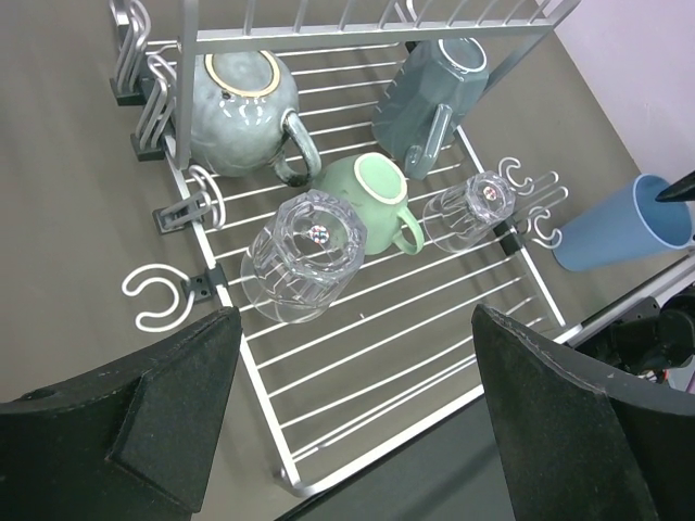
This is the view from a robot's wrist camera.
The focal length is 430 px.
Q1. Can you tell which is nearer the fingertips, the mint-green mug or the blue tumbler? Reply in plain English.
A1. The mint-green mug is closer.

